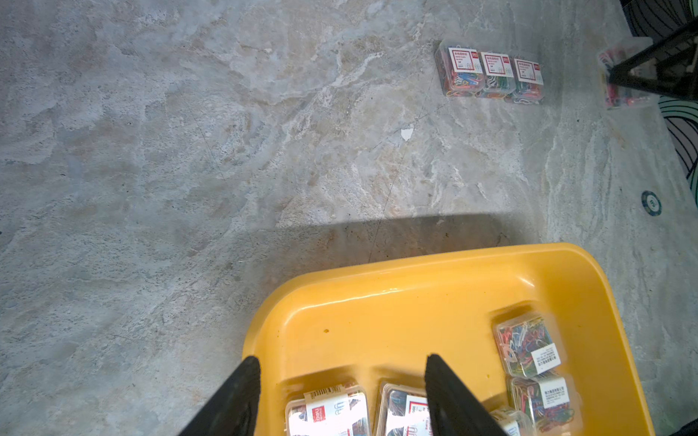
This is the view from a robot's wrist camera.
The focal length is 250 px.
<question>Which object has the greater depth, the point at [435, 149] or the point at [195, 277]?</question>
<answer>The point at [435, 149]</answer>
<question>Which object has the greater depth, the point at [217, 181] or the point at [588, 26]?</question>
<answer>The point at [588, 26]</answer>
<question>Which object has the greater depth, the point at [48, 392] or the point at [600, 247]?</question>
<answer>The point at [600, 247]</answer>
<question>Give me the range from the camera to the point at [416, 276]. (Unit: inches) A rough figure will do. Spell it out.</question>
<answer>Ten inches</answer>
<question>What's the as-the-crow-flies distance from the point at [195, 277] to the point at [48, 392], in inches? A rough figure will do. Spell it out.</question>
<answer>Five inches</answer>
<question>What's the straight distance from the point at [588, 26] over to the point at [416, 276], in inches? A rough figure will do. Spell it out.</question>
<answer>Twenty-four inches</answer>
